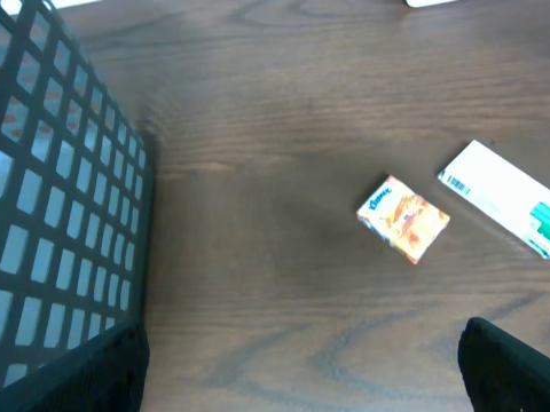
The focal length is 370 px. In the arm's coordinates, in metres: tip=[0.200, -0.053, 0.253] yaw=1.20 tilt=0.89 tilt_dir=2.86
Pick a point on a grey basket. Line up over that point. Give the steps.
Grey basket: at (44, 171)
Where the gripper would land: (331, 365)
Offset right in the picture: about -0.177 m
Offset up in the picture: about 0.108 m
Picture right, in the arm's axes = (cos(yaw), sin(yaw)) = (cos(1.20), sin(1.20)) = (0.362, 0.932)
Picture up, in the arm's axes = (-sin(yaw), cos(yaw)) = (-0.932, 0.362)
Move = offset right * picture right + offset up * picture up = -0.177 * (0.362, 0.932) + 0.108 * (-0.932, 0.362) = (-0.165, -0.126) m
Target = tip + move = (0.200, -0.053) + (-0.165, -0.126) = (0.035, -0.179) m
Length of the move = sqrt((-0.165)^2 + (-0.126)^2) = 0.208 m
Lined up before the move (within 0.02 m)? 0.208 >= 0.02, so no
